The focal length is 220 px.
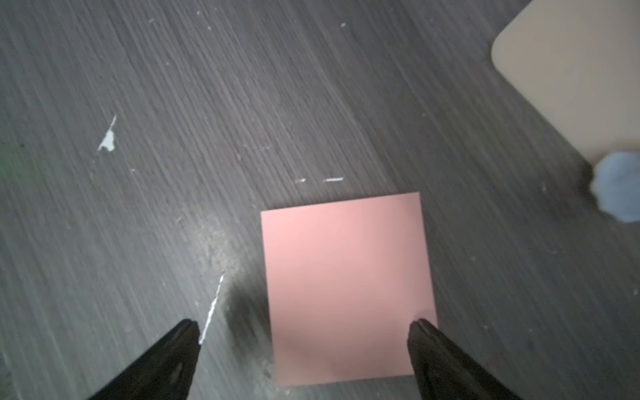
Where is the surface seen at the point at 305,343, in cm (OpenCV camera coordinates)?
(-0.1, 6.1, 10.3)

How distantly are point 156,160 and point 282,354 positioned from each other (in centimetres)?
11.3

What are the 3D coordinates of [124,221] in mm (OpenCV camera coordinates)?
(-98, 10, 120)

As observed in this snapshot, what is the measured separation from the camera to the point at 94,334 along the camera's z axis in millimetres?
116

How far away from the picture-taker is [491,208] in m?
0.110

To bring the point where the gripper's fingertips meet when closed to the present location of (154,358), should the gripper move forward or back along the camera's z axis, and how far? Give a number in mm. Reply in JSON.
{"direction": "back", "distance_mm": 28}

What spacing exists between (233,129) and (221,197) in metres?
0.034

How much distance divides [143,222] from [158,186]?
19mm

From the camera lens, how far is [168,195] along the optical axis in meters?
0.120

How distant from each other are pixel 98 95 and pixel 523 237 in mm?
235

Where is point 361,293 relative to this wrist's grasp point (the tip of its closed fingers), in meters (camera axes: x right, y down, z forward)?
(0.024, -0.011, 0.010)

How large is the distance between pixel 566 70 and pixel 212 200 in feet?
0.622

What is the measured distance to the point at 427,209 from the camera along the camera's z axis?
0.112 m

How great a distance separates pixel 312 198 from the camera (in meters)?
0.116

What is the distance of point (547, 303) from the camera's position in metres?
0.106

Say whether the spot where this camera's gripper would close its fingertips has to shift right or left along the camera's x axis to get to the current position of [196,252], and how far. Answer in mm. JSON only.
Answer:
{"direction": "left", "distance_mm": 59}

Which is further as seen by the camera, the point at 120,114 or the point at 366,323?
the point at 120,114

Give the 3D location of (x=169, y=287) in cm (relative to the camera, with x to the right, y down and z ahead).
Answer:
(-7.2, 4.1, 11.6)

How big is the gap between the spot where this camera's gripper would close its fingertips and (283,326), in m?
0.015

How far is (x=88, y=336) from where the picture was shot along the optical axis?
0.116 metres

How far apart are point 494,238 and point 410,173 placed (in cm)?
4.9

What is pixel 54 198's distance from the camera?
0.403 feet

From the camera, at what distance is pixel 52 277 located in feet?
0.393
